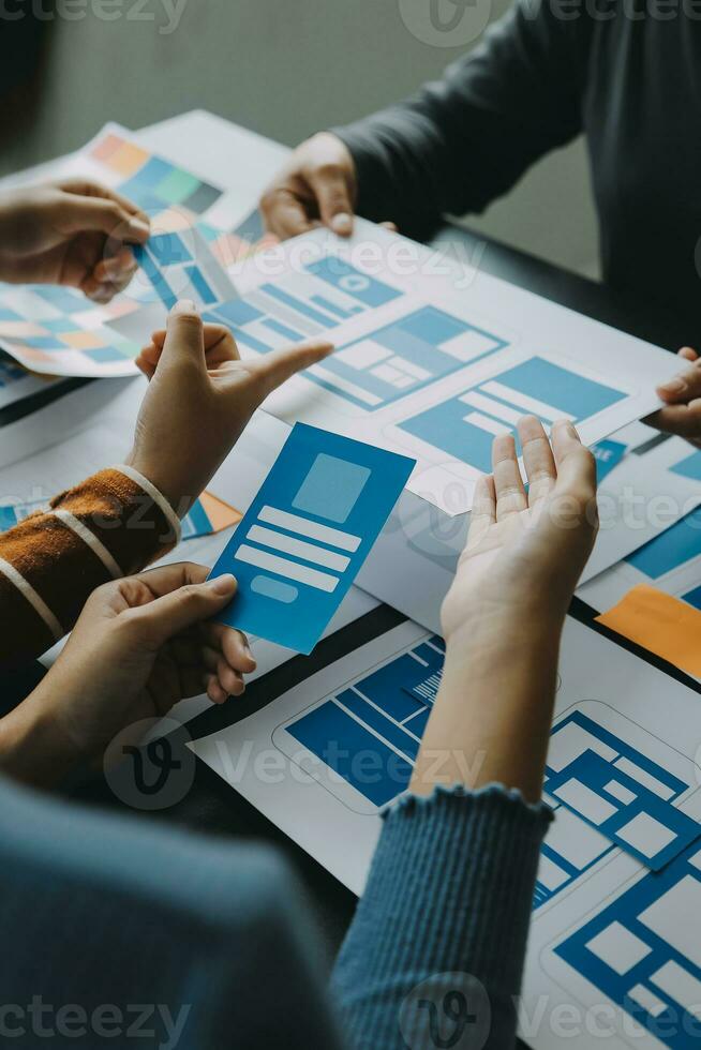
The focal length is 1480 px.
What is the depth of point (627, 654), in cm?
99.6
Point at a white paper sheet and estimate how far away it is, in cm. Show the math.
Pixel: (435, 353)
Endpoints: (242, 295), (651, 410)
Size in pixels = √((651 − 242)² + (410 − 295)²) = 425 px
True size ≈ 32.3 cm
Depth = focal length × true size ÷ size in pixels = 1480 × 32.3 ÷ 425 = 112.5 cm
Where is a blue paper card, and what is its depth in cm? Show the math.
Pixel: (310, 535)
Endpoints: (252, 633), (361, 443)
Size in pixels = √((361 − 252)² + (633 − 443)²) = 219 px
True size ≈ 14.4 cm
Depth = focal length × true size ÷ size in pixels = 1480 × 14.4 ÷ 219 = 97.3 cm
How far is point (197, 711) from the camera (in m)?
0.95
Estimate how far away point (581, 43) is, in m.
1.46
